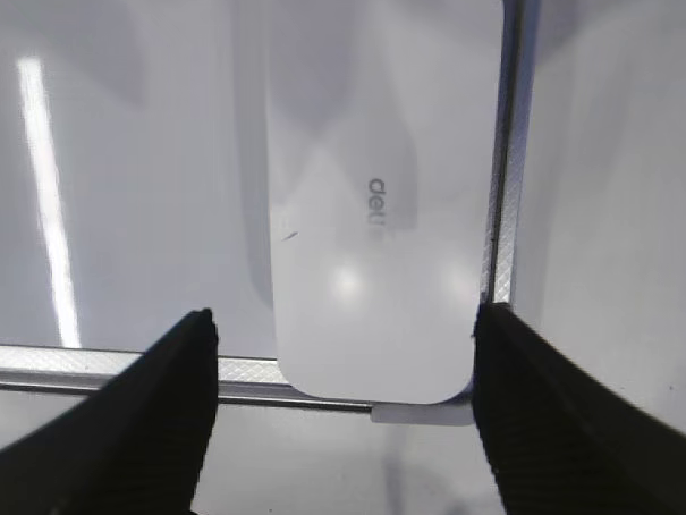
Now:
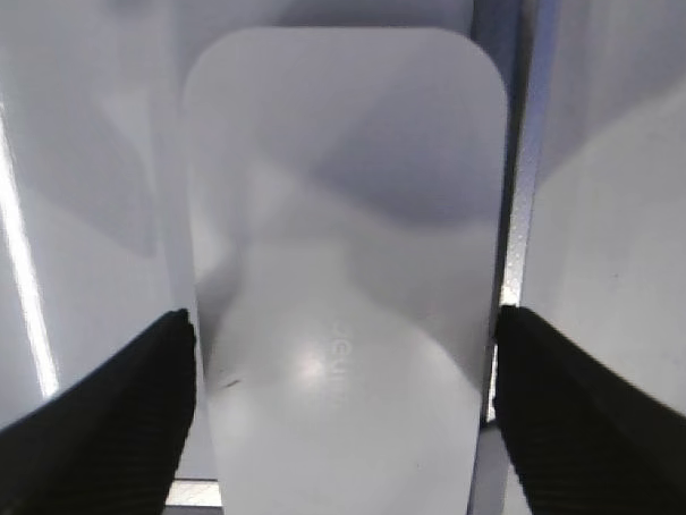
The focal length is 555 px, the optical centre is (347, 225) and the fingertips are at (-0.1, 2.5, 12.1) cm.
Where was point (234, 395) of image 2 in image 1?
[291, 246]
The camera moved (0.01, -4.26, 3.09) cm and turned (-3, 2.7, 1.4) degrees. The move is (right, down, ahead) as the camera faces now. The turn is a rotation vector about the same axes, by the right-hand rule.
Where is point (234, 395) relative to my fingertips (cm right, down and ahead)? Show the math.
Match in image 1: (291, 246)
Lens distortion: small
Corrected for the turn = (291, 246) rotated by (3, -2.7, -1.4) degrees = (265, 219)
Shift in y = 219 - 395 = -176 px
Pixels from centre = 219 - 225 = -6 px
Depth = (focal length · move down - pixels from centre · move ahead) / shift = (555 · (-4.26) - (-6) · 3.09) / (-176) = (-2364.3 - (-18.54)) / (-176) = -2345.76 / (-176) = 13.3 cm
Right of the camera = (x - centre x) · depth / focal length = (234 - 347) · 13.3 / 555 = -2.7 cm
Down from the camera = (y - centre y) · depth / focal length = (395 - 225) · 13.3 / 555 = 4.1 cm
Offset = (right, down, depth) - fingertips = (-2.7, 4.1, 13.3) - (-0.1, 2.5, 12.1) = (-2.6, 1.6, 1.2) cm
Would the fingertips close on that exact spot? no
